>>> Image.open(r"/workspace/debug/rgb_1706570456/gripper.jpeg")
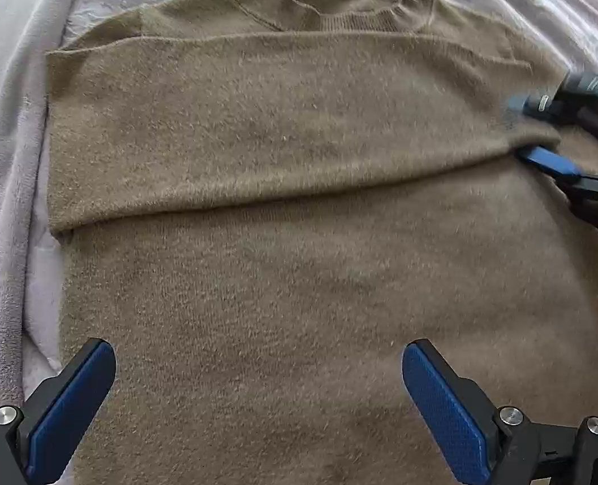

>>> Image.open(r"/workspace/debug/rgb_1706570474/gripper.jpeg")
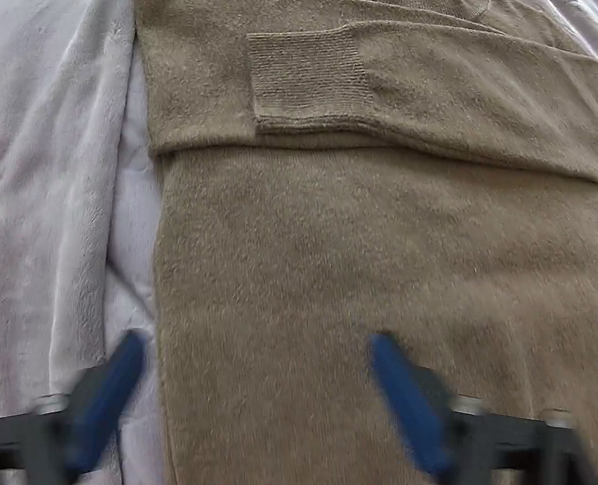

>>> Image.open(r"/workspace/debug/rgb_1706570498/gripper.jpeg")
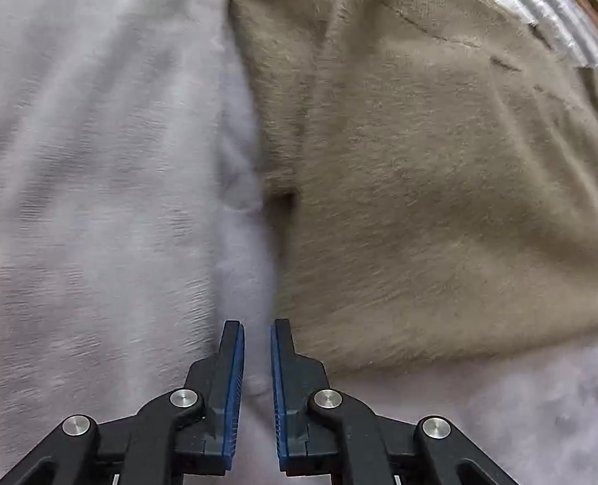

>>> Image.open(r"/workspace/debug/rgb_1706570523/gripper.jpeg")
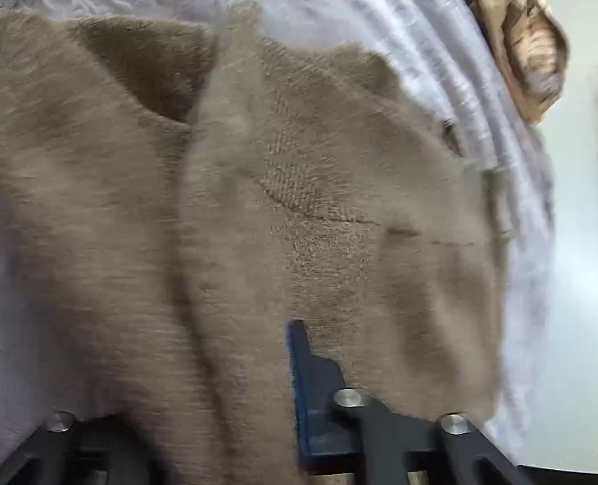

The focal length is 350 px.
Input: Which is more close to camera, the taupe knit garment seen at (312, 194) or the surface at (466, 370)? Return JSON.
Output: {"estimate": "taupe knit garment seen at (312, 194)"}
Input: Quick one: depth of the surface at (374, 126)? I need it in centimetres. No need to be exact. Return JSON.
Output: {"estimate_cm": 19}
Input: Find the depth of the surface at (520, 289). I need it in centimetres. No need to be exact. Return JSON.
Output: {"estimate_cm": 45}
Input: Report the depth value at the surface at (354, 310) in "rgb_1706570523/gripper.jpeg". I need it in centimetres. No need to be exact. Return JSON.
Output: {"estimate_cm": 16}
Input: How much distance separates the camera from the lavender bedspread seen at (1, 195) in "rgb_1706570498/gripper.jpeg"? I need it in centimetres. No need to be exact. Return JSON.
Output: {"estimate_cm": 8}
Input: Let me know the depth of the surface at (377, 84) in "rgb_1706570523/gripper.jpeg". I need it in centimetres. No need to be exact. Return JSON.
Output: {"estimate_cm": 19}
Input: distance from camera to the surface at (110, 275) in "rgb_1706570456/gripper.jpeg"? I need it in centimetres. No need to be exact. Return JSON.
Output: {"estimate_cm": 17}
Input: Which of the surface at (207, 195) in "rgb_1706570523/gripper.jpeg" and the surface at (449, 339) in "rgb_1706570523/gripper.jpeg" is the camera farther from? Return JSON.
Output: {"estimate": "surface at (449, 339) in \"rgb_1706570523/gripper.jpeg\""}
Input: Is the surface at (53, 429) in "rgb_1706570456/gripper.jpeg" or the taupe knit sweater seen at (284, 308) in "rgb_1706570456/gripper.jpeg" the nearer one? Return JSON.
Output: {"estimate": "surface at (53, 429) in \"rgb_1706570456/gripper.jpeg\""}
